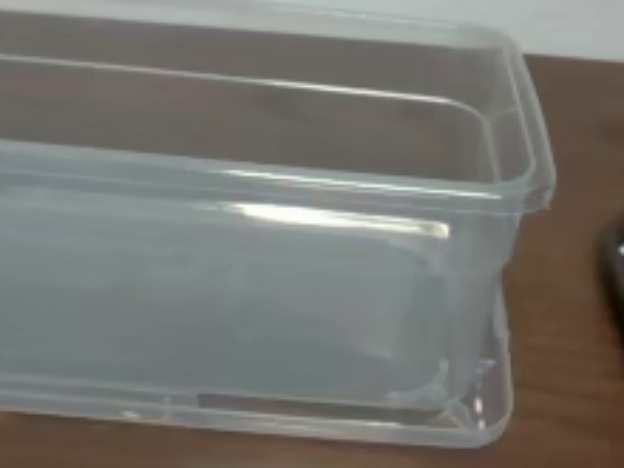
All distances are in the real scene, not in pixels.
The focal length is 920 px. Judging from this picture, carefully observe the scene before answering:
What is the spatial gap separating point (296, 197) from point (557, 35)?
1.251ft

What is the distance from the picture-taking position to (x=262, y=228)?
28.5 centimetres

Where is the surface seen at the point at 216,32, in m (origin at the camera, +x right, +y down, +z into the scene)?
(-0.038, -0.083, 0.376)

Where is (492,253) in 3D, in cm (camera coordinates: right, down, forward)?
(5.6, 0.6, 28.4)

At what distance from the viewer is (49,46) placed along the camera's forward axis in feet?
1.253

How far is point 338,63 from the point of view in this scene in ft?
1.243

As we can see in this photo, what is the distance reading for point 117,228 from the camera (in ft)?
0.956

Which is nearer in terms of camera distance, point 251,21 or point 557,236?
point 251,21

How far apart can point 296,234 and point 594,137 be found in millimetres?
278

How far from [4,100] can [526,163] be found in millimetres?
226

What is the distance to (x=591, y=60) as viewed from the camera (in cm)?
59.5

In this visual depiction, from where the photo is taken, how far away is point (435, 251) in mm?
286

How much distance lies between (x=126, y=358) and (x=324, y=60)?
0.144 meters

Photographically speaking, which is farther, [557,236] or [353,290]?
[557,236]

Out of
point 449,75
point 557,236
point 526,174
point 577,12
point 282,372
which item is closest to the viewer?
point 526,174

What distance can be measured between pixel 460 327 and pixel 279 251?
0.224 feet

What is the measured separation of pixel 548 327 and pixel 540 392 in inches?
1.53

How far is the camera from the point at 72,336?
1.061 ft

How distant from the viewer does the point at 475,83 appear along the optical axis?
0.365 metres

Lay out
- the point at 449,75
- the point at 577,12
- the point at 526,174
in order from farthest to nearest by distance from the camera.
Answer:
the point at 577,12, the point at 449,75, the point at 526,174

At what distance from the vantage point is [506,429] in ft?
1.060

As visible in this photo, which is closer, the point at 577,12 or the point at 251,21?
the point at 251,21

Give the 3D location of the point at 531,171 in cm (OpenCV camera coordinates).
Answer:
(6.6, -1.9, 27.3)
